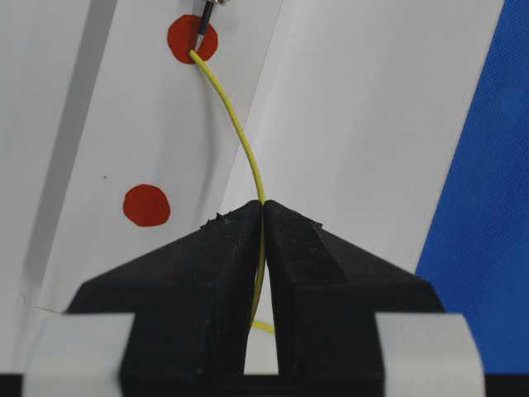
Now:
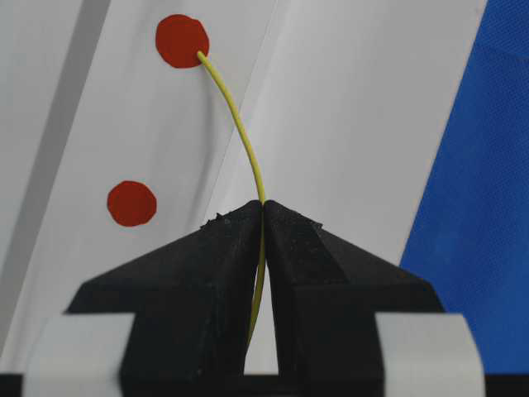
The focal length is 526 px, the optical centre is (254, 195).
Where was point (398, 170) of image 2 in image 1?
[459, 24]
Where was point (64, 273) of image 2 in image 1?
[126, 109]
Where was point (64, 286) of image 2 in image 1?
[127, 123]
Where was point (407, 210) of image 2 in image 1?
[468, 66]
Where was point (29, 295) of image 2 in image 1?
[92, 132]
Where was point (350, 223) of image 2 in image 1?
[409, 79]
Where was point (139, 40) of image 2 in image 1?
out of view
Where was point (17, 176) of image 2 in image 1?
[74, 21]
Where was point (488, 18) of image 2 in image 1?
out of view
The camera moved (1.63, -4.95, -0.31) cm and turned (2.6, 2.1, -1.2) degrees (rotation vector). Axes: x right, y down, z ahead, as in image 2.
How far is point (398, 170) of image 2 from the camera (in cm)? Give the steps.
In image 1: (459, 24)
Lens distortion: small
With the camera's turn undone = (459, 24) rotated by (-2.6, -2.1, 1.2) degrees = (438, 56)
Parallax in y = 56 - 170 = -114 px
Pixels from centre = 56 - 195 = -139 px
Depth = (focal length * move down - pixels from centre * move ahead) / parallax = (526 * (-4.95) - (-139) * (-0.31)) / (-114) = (-2603.7 - 43.09) / (-114) = -2646.79 / (-114) = 23.2 cm
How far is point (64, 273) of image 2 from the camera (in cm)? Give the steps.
In image 1: (126, 109)
Lens distortion: small
With the camera's turn undone = (126, 109) rotated by (-2.6, -2.1, 1.2) degrees = (108, 130)
Parallax in y = 130 - 273 = -143 px
Pixels from centre = 130 - 195 = -65 px
Depth = (focal length * move down - pixels from centre * move ahead) / parallax = (526 * (-4.95) - (-65) * (-0.31)) / (-143) = (-2603.7 - 20.15) / (-143) = -2623.85 / (-143) = 18.3 cm
